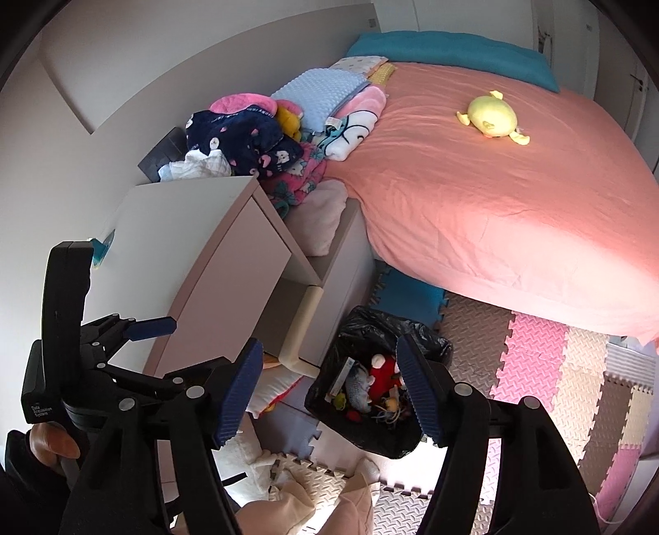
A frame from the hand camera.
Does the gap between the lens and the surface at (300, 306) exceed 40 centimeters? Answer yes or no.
Yes.

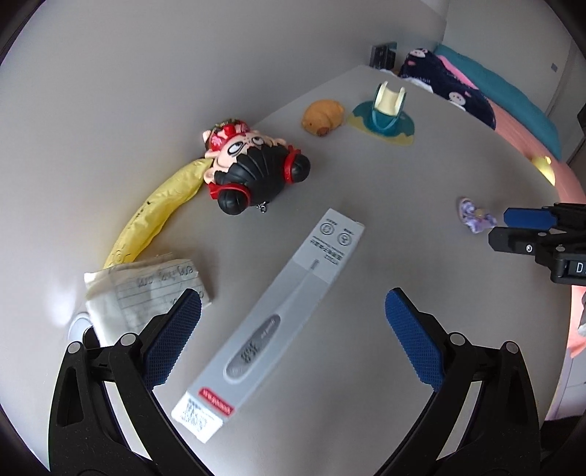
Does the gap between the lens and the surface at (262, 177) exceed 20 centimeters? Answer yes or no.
No.

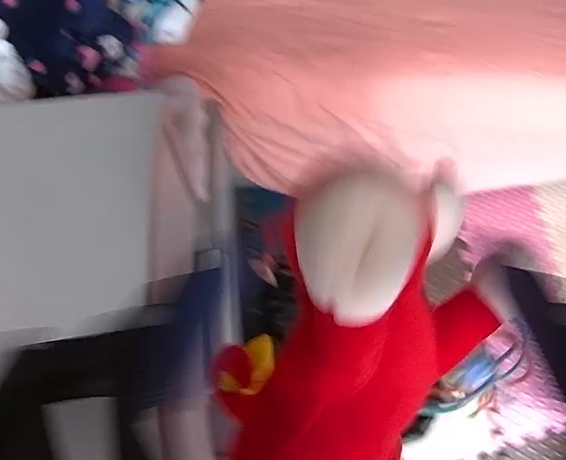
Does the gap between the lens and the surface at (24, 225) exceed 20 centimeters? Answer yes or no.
Yes.

